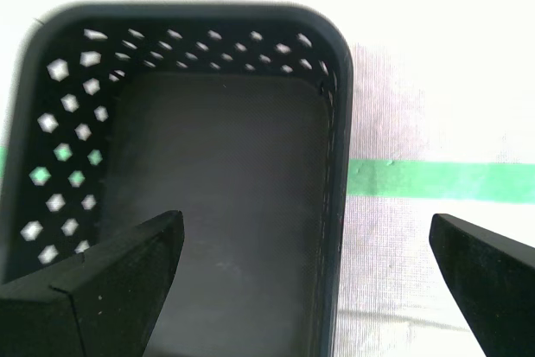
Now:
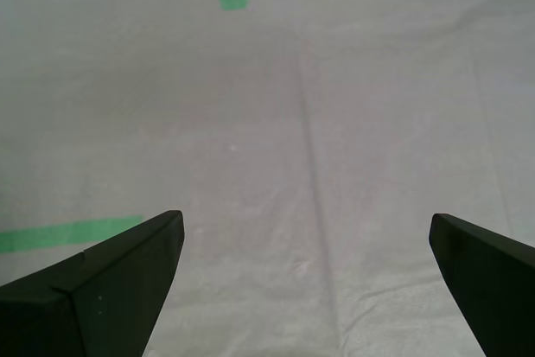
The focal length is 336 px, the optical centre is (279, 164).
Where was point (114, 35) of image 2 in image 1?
out of view
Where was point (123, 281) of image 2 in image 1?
on the gripper
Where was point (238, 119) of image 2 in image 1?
out of view
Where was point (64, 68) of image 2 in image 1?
out of view
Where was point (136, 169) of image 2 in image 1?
out of view
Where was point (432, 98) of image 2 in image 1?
out of view
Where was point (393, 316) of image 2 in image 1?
out of view
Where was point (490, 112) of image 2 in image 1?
out of view
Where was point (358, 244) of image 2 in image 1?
out of view
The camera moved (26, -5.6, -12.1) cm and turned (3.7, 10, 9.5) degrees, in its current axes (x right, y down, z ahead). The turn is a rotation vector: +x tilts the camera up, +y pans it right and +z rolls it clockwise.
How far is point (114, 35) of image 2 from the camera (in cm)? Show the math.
Match in image 1: out of view, so can't triangulate
Depth by eye ≈ 32.7 cm
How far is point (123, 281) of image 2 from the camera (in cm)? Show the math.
Match in image 1: it moves with the camera, so can't triangulate
Depth by eye ≈ 7.2 cm
